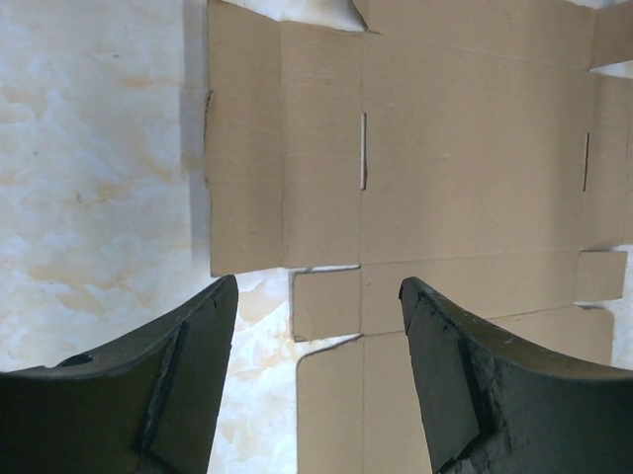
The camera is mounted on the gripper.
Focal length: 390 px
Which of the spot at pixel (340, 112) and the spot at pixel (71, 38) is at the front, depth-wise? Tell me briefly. The spot at pixel (71, 38) is closest.
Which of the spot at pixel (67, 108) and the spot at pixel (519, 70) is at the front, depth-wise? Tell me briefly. The spot at pixel (67, 108) is closest.
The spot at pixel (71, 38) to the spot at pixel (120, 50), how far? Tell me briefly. I'd say 2.6 centimetres.
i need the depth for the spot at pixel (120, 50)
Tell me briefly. That's 23.9 centimetres.
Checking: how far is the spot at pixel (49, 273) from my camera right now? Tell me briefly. Around 23.8 centimetres.
